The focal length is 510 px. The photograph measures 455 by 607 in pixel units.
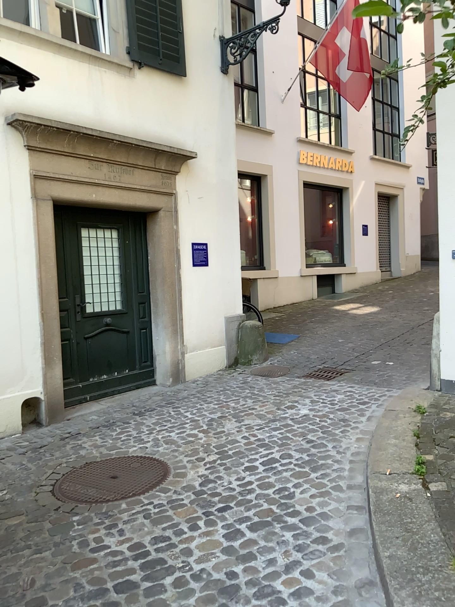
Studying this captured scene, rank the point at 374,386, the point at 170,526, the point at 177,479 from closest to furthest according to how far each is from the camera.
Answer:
1. the point at 170,526
2. the point at 177,479
3. the point at 374,386

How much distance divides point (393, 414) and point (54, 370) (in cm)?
288

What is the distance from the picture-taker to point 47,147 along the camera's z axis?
4.39m

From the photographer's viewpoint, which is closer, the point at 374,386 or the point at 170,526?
the point at 170,526

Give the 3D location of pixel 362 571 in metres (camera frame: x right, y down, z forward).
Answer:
(0.57, 1.14, 2.13)

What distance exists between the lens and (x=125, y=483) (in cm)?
310

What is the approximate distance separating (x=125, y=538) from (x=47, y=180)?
10.4 feet

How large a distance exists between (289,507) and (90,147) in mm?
3618

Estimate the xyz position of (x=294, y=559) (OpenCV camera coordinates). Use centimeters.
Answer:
(29, 114, 223)

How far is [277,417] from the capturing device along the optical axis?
13.7 ft

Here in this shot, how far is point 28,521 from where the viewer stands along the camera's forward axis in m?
2.72

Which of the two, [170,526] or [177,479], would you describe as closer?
[170,526]

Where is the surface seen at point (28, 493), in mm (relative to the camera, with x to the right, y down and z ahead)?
(-1219, 1166, 3080)

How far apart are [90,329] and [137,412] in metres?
0.95

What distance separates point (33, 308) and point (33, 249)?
503 millimetres

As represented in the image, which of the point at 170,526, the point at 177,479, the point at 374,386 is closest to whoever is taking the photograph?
the point at 170,526

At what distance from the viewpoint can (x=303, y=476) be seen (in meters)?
3.04

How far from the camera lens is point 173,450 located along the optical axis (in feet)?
12.0

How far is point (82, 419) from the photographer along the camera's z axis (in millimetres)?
4484

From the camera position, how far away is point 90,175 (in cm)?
472

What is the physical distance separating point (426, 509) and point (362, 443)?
41.0 inches

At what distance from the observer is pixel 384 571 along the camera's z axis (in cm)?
200
